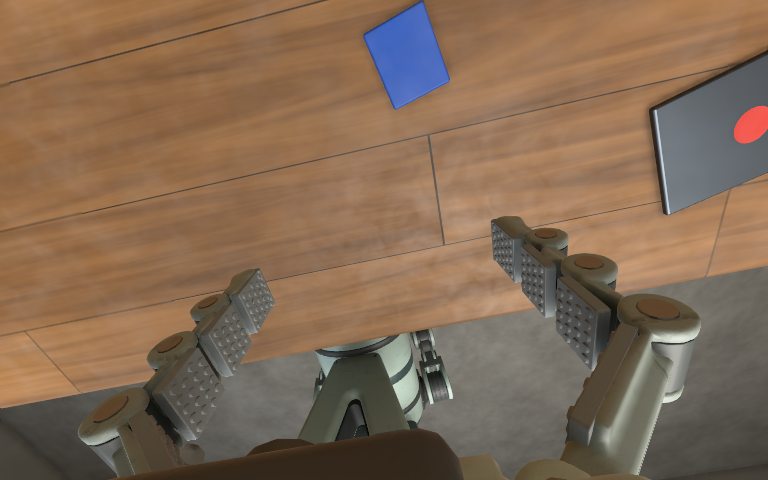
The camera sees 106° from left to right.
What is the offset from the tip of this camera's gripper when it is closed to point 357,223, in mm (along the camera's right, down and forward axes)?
(-28, -31, 193)

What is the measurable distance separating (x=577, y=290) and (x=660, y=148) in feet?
1.13

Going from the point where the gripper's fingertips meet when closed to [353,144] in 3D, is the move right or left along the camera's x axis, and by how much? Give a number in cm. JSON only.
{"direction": "left", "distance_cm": 2.9}

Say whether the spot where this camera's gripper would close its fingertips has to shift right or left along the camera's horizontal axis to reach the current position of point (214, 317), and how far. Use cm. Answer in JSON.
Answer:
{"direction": "left", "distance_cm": 6.2}

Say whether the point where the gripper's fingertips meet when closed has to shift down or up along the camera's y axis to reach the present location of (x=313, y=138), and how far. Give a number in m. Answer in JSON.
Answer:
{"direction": "up", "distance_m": 0.117}

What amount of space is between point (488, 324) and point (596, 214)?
4.173 ft

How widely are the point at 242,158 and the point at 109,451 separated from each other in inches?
11.18

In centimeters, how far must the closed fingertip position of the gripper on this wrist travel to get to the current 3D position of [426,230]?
20.7

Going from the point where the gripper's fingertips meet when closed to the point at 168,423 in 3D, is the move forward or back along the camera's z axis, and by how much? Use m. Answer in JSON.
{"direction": "back", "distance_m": 0.060}

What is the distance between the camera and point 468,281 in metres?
0.38

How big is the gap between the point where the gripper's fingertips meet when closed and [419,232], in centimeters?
20.6

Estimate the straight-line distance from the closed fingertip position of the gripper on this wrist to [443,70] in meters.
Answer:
0.22

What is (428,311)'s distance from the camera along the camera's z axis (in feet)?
1.30

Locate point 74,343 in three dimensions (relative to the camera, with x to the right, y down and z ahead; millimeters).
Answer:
(-426, 142, 402)

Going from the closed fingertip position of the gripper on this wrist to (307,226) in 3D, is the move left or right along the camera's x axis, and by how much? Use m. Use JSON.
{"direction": "left", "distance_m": 0.086}

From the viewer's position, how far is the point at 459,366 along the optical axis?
5.275 feet

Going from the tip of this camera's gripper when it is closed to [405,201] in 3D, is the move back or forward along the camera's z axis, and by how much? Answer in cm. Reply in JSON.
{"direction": "forward", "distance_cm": 18.4}

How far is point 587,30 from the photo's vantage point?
0.27 metres

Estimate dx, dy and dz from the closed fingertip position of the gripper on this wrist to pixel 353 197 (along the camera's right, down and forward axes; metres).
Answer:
(-0.031, -0.060, 0.180)

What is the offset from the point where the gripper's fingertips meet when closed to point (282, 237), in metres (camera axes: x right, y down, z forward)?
(-0.117, -0.015, 0.198)
